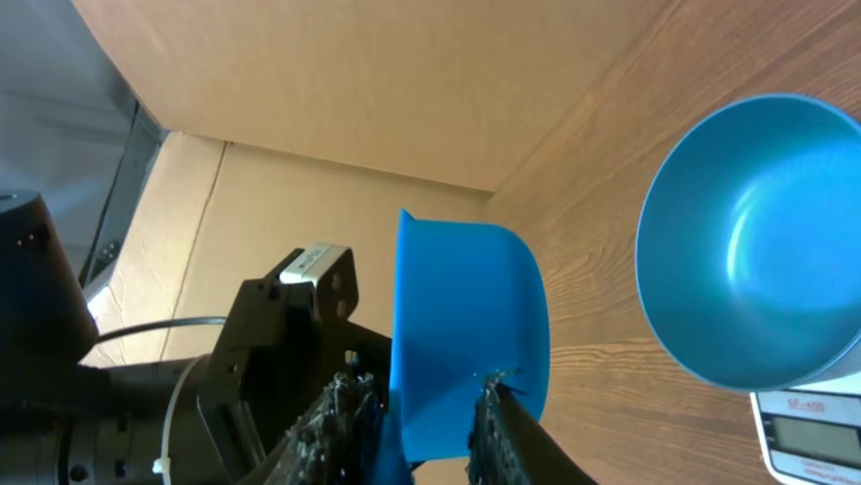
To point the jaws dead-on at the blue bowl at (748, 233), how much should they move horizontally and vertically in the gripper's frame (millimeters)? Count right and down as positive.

[224, 50]

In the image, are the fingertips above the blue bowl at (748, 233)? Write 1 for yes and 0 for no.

0

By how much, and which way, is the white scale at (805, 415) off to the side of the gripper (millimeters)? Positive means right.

239

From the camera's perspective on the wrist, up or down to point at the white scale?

down

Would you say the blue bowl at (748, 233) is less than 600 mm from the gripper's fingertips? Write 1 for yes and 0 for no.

1

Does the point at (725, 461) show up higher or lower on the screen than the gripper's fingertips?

lower

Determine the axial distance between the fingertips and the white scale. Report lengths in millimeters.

133

